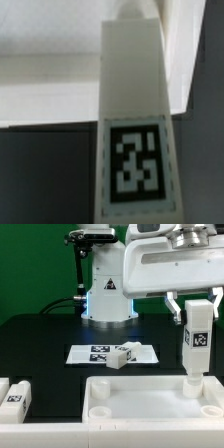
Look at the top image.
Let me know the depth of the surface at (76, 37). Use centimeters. 22.1 centimeters from the camera.
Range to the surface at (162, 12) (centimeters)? Roughly 20.9 centimeters from the viewpoint.
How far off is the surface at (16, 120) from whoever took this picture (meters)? The camera is 0.222 meters from the surface at (16, 120).
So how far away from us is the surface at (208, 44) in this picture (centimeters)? I'd estimate 23.0 centimeters.
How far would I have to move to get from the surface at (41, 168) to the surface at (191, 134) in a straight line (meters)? approx 0.189 meters
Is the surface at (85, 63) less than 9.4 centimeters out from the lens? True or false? false
